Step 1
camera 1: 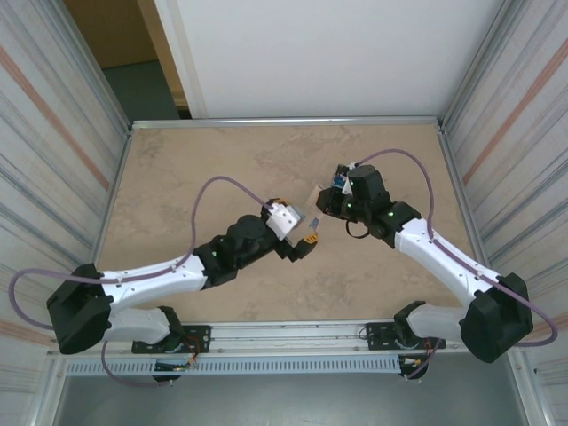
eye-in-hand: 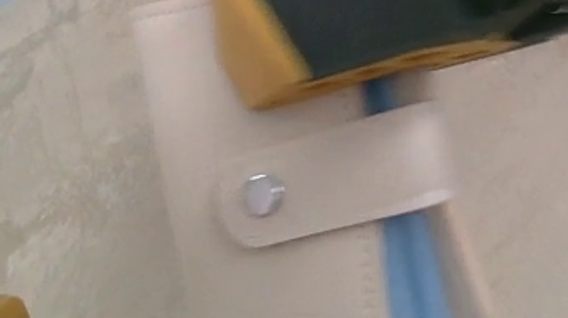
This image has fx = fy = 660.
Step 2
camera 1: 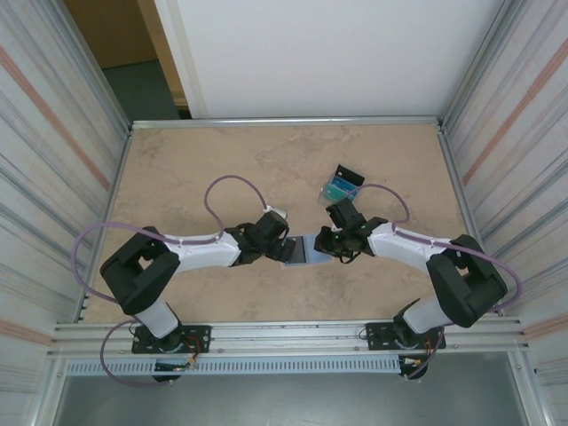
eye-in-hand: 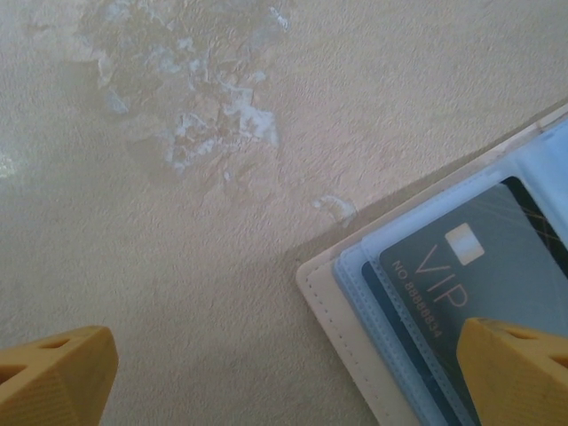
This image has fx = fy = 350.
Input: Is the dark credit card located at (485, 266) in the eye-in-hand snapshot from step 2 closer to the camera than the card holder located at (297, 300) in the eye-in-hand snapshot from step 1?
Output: yes
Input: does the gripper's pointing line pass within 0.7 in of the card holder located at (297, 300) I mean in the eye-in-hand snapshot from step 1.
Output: no
